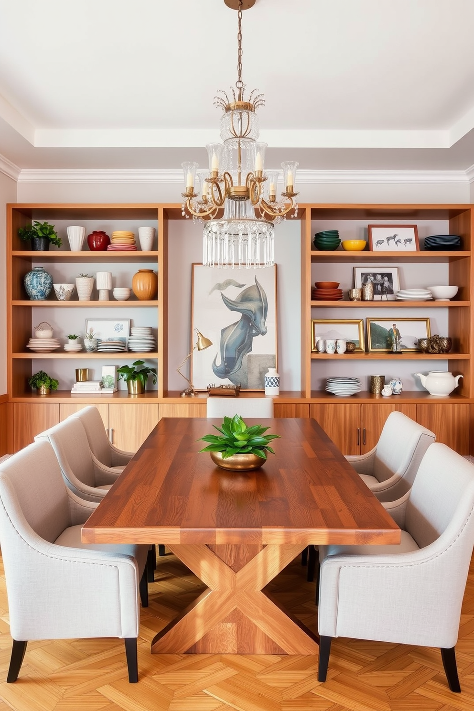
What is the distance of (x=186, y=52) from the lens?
9.22 feet

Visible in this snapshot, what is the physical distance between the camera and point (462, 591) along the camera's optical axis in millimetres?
1923

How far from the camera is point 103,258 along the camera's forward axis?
4426 millimetres

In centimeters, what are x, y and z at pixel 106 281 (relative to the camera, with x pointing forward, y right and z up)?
(441, -107, 61)

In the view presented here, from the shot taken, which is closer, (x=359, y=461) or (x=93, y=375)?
(x=359, y=461)

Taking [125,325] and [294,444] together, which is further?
[125,325]

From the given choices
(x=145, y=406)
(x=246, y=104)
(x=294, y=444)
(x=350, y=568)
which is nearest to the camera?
(x=350, y=568)

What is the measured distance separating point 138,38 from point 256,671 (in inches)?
116

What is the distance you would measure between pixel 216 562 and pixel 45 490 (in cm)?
76

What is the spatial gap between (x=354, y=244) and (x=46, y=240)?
247 centimetres

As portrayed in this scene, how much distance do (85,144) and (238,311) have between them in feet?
5.76

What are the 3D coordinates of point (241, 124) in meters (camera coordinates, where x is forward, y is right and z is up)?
(2.37, 0.02, 1.02)

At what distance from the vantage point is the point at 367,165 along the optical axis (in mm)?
4355

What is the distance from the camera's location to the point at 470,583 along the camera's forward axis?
286cm

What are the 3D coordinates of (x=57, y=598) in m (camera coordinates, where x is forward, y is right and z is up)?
(1.94, -0.65, -0.88)

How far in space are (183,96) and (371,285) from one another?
2.05m

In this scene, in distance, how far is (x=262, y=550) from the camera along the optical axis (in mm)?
2152

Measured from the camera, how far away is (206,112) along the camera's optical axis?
3549 mm

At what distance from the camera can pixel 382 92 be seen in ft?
10.7

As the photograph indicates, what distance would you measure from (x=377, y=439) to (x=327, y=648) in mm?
2371

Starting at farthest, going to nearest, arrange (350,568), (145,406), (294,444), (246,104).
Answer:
(145,406) > (294,444) > (246,104) > (350,568)

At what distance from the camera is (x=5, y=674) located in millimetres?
2096

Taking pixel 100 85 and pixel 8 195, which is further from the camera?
pixel 8 195
